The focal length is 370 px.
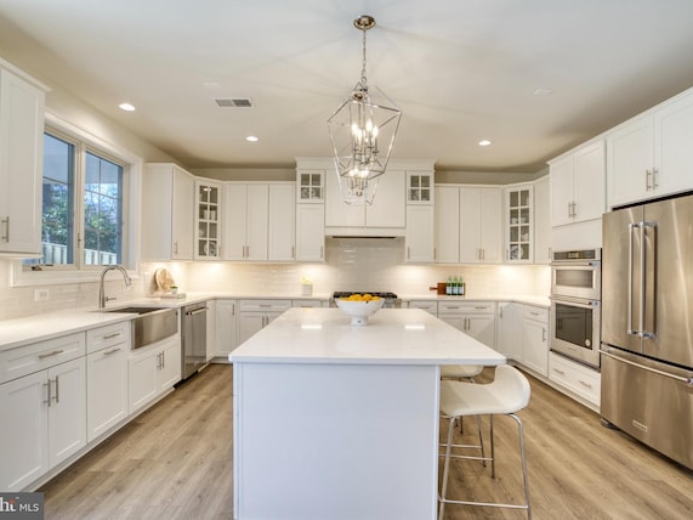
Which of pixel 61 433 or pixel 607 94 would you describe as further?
pixel 607 94

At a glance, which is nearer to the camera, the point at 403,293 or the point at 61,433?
the point at 61,433

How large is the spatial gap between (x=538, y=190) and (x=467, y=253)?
1.15m

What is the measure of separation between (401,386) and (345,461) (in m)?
0.43

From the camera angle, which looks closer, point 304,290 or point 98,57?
point 98,57

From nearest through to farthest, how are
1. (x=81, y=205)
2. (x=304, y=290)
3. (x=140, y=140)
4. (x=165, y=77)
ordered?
(x=165, y=77)
(x=81, y=205)
(x=140, y=140)
(x=304, y=290)

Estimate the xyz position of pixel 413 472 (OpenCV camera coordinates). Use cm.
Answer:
(31, 98, 170)

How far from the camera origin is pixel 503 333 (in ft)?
15.1

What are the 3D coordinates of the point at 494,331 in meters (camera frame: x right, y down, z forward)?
(1.86, 0.89, 4.59)

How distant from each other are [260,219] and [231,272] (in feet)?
3.09

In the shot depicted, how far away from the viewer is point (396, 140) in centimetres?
402

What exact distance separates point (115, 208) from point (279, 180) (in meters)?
2.09

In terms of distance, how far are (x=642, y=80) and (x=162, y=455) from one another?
4295 mm

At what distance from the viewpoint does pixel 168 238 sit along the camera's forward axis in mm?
4158

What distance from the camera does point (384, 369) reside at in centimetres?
169

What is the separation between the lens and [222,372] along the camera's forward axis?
4.34 meters

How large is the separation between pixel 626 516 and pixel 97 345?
10.7 ft

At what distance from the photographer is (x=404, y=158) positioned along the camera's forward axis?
466cm

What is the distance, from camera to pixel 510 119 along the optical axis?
3372mm

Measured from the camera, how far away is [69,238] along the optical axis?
3115 mm

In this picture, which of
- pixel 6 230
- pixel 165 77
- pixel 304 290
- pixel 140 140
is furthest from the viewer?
pixel 304 290

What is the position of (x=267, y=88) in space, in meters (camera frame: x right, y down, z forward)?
(-0.61, -1.32, 2.83)

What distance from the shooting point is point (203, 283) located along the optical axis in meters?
5.19
